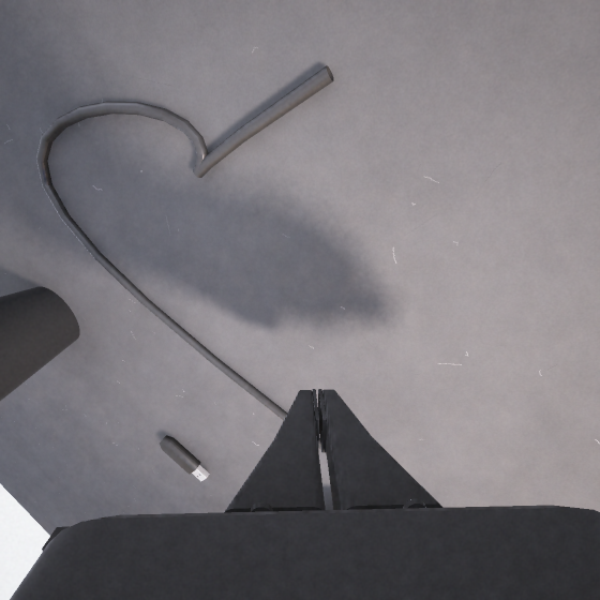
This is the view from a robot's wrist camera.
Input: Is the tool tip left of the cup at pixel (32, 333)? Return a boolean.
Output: False
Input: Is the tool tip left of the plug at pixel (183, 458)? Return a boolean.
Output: False
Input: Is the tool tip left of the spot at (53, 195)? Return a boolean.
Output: False
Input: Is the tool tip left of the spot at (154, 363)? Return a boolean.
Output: False
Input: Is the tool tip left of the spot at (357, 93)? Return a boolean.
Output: True
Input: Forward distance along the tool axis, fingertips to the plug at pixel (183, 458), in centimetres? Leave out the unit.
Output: 11.1
